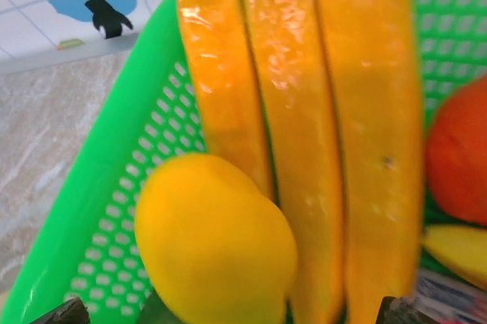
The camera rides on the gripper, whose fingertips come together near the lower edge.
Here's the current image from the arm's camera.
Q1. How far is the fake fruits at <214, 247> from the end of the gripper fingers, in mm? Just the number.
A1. 28

